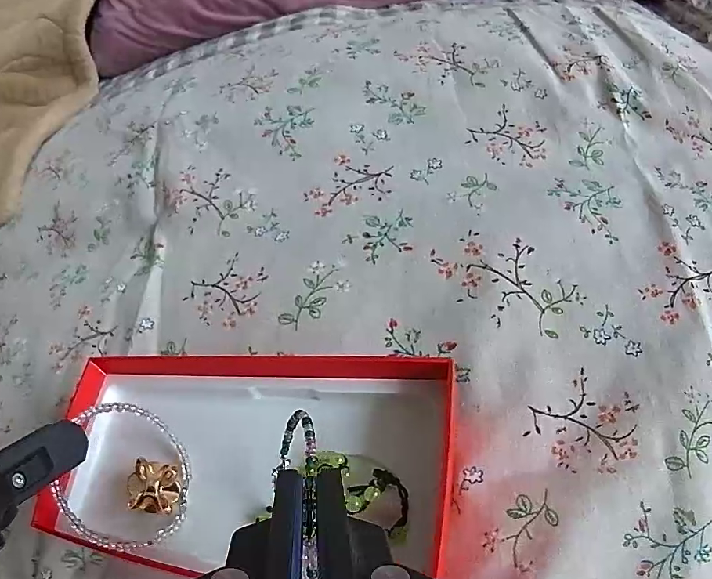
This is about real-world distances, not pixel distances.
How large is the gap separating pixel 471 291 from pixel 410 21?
1.013ft

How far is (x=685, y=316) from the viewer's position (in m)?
0.228

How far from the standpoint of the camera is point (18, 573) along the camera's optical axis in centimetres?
20.8

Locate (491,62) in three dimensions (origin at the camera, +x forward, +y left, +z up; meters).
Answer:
(0.361, -0.114, 0.191)

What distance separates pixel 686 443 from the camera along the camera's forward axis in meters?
0.188

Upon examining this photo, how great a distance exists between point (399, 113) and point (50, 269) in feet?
1.095

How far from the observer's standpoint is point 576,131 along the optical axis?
32.1 centimetres

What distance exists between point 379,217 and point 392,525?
20.2cm

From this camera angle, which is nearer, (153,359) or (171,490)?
(171,490)

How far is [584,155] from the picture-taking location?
1.020 ft

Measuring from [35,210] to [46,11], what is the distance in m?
0.328

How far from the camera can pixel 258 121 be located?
0.379 meters

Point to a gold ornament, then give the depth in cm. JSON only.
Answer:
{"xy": [153, 485], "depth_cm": 18.4}

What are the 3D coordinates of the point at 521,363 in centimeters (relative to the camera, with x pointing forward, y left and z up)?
(23.8, -8.6, -3.6)

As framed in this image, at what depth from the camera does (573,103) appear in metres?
0.329

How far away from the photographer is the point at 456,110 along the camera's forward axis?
1.151 ft

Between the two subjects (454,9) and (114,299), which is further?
(454,9)

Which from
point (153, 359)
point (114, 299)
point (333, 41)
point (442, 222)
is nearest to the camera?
point (153, 359)
